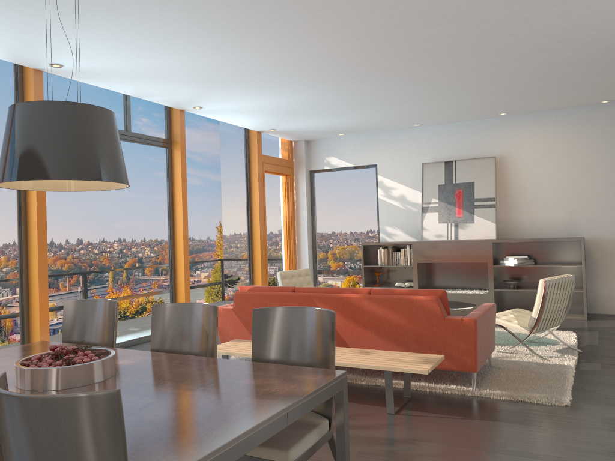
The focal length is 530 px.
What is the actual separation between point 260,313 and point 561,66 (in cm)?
504

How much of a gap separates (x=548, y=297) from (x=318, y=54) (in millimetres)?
3324

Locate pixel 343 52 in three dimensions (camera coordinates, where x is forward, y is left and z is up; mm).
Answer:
(5322, -363, 1733)

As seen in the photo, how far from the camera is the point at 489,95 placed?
23.8 feet

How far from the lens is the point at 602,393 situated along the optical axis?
4.23 m

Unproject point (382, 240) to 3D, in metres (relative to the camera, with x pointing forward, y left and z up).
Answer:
(9.64, -1.35, -0.26)

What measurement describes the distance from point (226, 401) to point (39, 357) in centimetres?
108

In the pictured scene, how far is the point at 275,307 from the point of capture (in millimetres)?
2788

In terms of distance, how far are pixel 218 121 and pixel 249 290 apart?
4.13 m

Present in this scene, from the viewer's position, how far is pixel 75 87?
243 inches

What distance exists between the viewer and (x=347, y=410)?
7.95 ft

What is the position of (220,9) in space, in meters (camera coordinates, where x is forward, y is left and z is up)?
(4.22, 0.69, 1.72)

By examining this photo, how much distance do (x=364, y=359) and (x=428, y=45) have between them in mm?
3090

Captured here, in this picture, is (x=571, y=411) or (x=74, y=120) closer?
(x=74, y=120)

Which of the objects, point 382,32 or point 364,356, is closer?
point 364,356

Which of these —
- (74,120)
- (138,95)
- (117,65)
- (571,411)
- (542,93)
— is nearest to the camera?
(74,120)

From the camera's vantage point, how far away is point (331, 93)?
6.86 m

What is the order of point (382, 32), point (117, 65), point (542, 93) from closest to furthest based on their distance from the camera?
point (382, 32), point (117, 65), point (542, 93)

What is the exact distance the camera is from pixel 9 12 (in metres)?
4.16

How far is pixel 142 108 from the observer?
279 inches

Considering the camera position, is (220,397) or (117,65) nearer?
(220,397)

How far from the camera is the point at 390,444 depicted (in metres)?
3.36

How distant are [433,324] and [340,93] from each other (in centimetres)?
362
